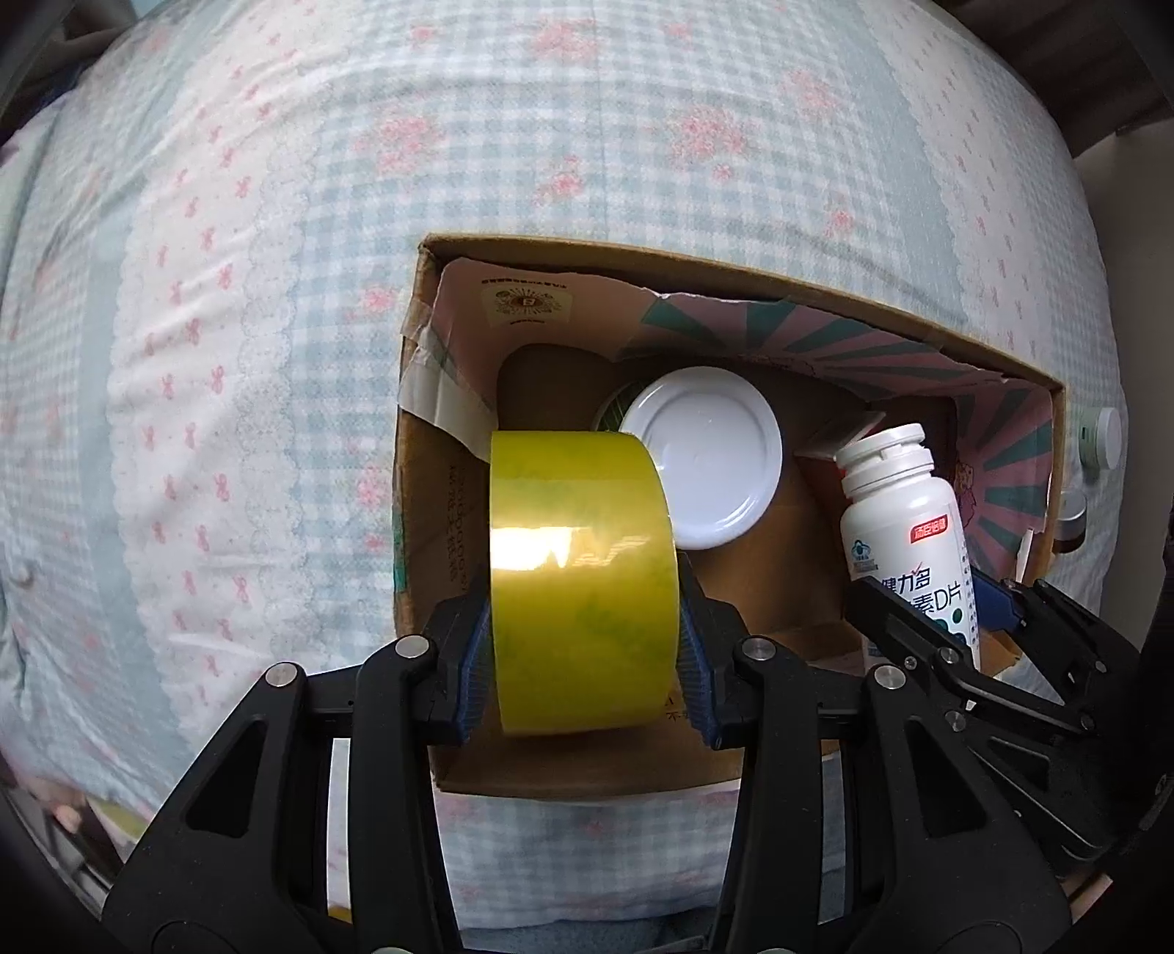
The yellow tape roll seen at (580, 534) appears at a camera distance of 9.0 centimetres.
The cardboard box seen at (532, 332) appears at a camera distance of 17.7 centimetres.
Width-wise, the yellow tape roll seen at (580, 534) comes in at 3.8 centimetres.
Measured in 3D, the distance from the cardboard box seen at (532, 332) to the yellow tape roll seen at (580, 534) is 11.0 centimetres.
